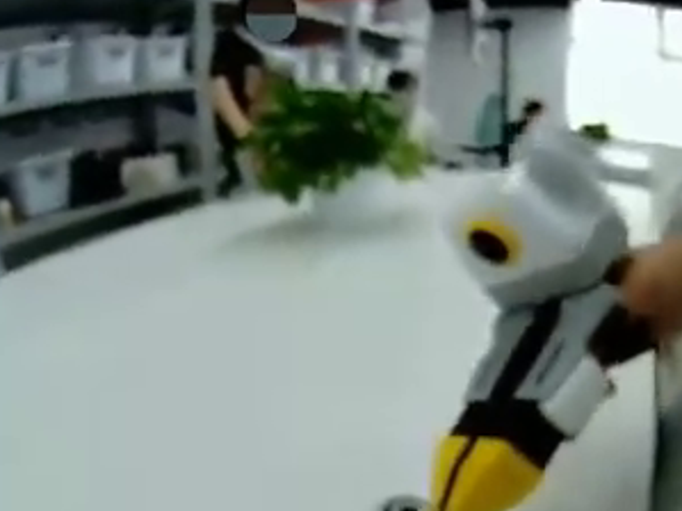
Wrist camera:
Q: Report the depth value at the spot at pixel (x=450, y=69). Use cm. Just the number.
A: 499.0
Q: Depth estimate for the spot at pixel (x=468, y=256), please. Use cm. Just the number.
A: 23.9
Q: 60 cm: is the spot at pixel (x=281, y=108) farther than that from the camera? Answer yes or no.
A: Yes.
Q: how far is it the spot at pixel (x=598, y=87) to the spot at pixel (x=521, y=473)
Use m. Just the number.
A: 5.201
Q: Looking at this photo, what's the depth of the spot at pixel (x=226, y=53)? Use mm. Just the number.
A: 1678
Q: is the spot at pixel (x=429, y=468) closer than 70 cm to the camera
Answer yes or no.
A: Yes.
